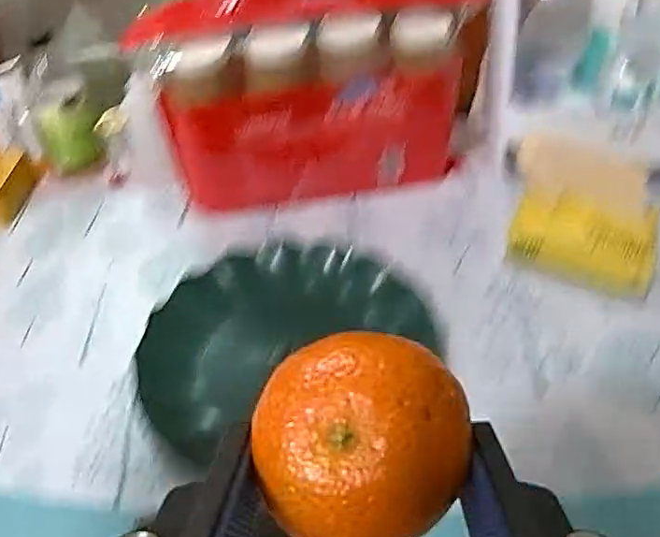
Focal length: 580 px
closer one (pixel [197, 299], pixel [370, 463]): Pixel [370, 463].
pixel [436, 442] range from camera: 100 millimetres.
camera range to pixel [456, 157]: 640 millimetres.
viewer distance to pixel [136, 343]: 483 millimetres.
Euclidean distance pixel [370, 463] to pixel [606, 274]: 421 millimetres.
